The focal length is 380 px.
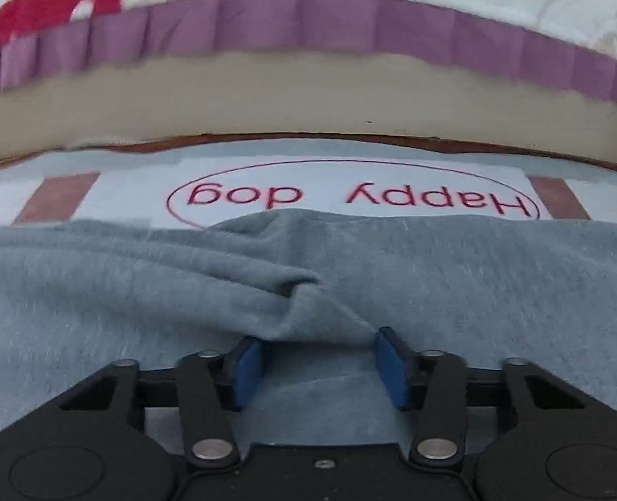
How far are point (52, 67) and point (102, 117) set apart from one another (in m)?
0.076

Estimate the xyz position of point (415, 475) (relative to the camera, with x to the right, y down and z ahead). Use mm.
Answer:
(17, 35, 50)

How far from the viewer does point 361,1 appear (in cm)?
24.0

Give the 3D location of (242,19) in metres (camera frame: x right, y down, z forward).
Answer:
(-0.052, -0.180, 0.251)

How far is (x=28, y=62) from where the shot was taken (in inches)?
9.95

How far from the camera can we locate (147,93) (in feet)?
0.963

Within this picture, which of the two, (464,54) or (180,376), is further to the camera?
(464,54)

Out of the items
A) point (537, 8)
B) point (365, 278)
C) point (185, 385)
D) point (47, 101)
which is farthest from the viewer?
point (47, 101)

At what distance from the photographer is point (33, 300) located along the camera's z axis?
0.138 m

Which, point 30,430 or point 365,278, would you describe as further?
point 365,278

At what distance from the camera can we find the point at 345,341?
0.407 feet

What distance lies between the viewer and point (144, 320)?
133 millimetres

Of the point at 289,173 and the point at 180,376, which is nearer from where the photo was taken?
the point at 180,376

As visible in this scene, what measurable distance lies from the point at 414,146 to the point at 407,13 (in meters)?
0.124

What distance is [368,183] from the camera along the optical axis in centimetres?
30.1

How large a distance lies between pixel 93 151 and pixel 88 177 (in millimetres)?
39

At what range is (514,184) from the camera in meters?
0.311

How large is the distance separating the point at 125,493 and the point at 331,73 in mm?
303

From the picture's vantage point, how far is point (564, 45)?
0.777 ft

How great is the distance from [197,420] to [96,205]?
0.279 meters

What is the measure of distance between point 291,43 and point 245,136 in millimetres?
96

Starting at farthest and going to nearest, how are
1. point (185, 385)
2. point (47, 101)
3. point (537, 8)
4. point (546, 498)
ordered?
point (47, 101), point (537, 8), point (185, 385), point (546, 498)

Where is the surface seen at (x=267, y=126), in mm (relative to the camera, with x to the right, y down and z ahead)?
(-36, -109, 319)
